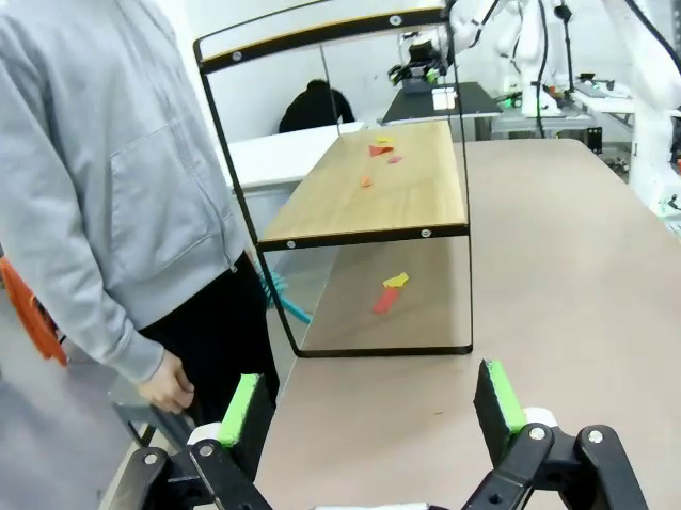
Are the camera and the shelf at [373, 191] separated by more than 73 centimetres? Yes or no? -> No
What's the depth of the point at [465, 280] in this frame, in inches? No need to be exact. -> Roughly 20 inches
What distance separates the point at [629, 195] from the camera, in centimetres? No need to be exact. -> Roughly 61 centimetres
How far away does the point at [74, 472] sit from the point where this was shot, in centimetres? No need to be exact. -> Roughly 119 centimetres
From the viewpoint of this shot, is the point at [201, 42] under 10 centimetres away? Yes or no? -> No
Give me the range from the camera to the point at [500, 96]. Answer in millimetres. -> Roughly 2097 millimetres
